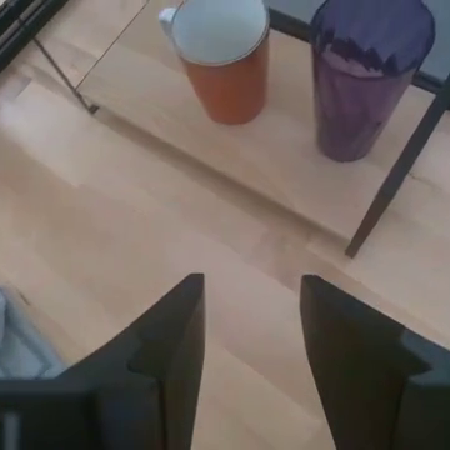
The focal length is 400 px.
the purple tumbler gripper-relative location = right 108 mm, up 85 mm, forward 254 mm
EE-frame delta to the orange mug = left 15 mm, up 95 mm, forward 313 mm
